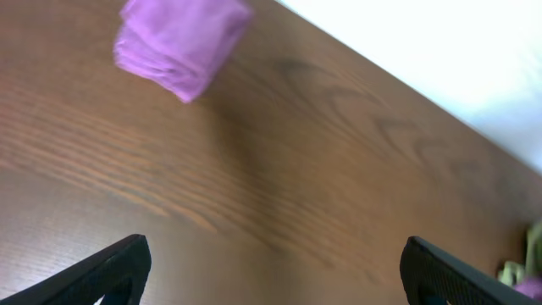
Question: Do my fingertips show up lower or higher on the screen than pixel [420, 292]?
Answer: The fingertips are higher in the image.

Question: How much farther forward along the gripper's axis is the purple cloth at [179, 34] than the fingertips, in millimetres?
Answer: Around 276 millimetres forward.

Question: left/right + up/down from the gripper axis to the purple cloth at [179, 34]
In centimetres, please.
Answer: Move the gripper 10.9 centimetres left and 5.6 centimetres up.

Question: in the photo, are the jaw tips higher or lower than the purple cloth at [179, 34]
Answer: The jaw tips are lower in the photo.

